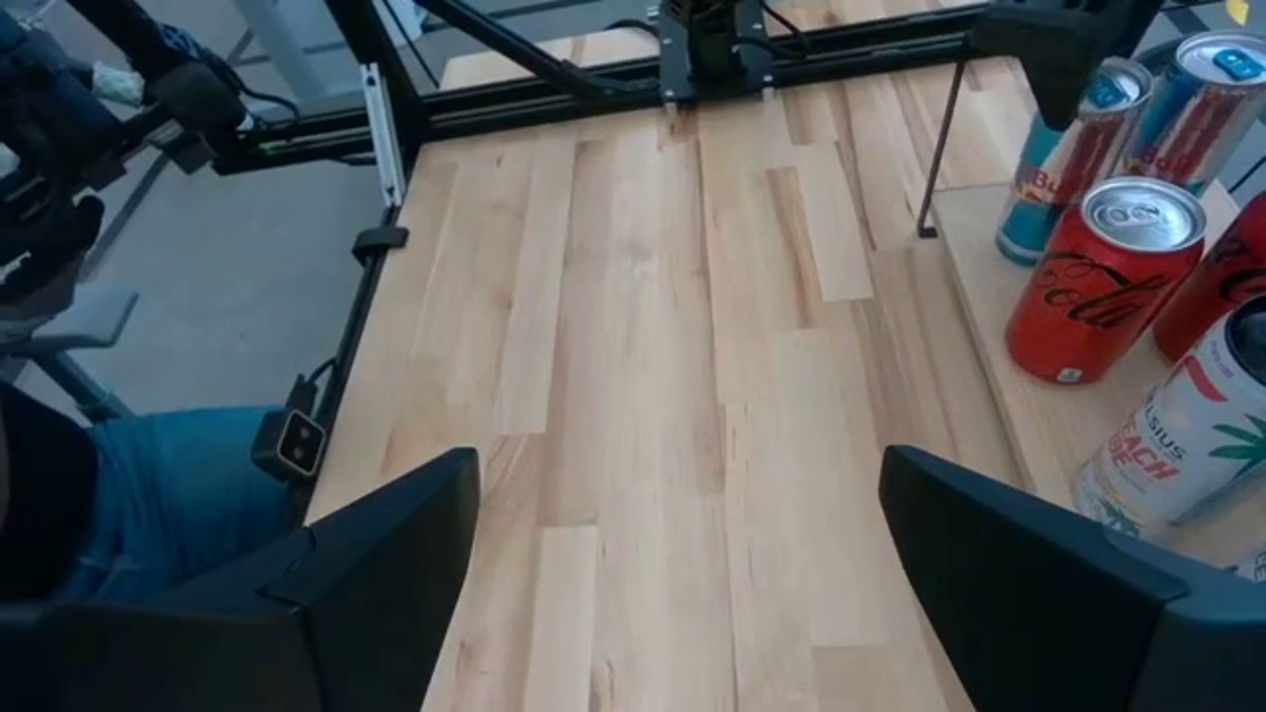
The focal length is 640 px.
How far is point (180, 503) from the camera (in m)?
0.76
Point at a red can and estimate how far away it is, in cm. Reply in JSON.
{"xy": [1128, 240], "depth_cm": 31.5}
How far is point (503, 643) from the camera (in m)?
0.43
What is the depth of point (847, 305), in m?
0.53
